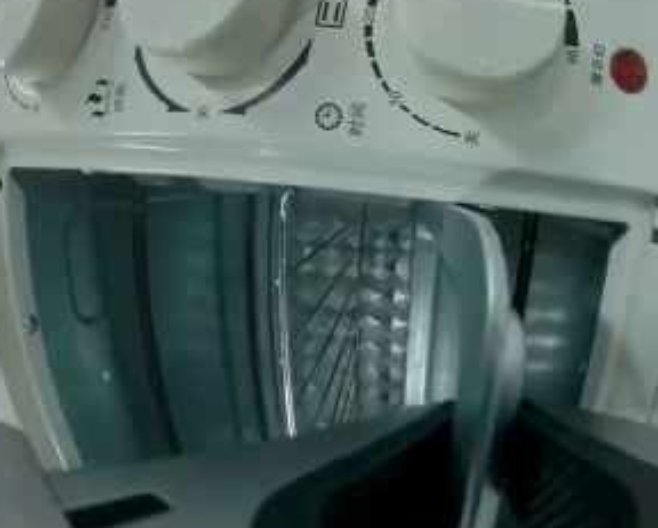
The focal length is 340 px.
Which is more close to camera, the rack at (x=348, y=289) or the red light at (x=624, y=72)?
red light
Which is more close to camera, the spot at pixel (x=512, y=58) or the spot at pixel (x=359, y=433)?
spot at pixel (x=512, y=58)
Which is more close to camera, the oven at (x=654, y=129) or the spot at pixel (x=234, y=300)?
oven at (x=654, y=129)
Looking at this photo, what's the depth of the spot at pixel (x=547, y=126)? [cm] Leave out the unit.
6.7
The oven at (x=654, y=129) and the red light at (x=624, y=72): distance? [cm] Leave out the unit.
1.9
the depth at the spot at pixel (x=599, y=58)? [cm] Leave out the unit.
5.9
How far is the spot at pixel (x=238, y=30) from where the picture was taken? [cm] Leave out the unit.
6.7
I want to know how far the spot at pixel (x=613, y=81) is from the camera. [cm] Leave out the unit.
6.0
